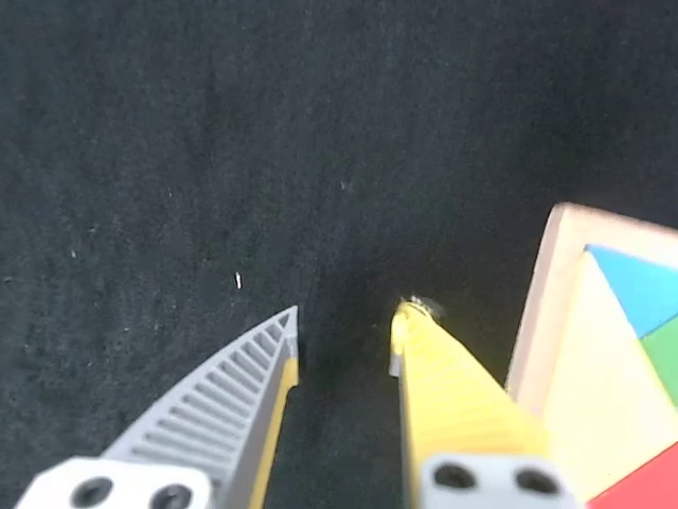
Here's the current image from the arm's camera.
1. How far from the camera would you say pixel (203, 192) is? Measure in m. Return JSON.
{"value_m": 0.140}
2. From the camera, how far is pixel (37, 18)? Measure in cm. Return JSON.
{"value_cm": 13.6}
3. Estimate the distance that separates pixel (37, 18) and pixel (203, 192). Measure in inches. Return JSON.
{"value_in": 2.7}
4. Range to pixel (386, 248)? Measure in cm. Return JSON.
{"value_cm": 14.4}
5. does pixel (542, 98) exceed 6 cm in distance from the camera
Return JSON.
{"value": true}
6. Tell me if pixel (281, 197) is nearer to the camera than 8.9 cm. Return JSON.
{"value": false}
